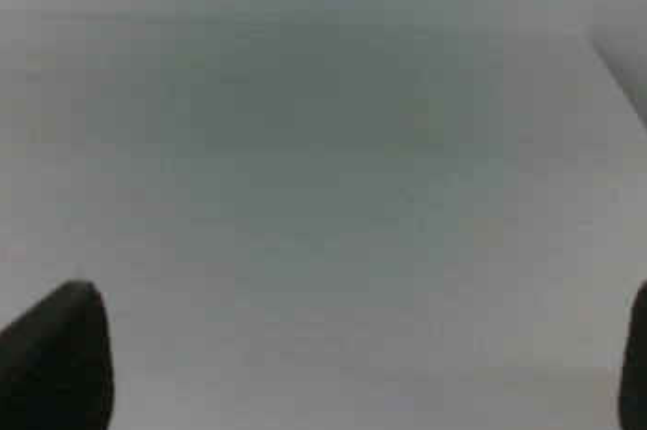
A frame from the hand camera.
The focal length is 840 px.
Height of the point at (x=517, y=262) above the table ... 0 centimetres
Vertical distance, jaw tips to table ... 16 centimetres
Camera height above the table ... 25 centimetres
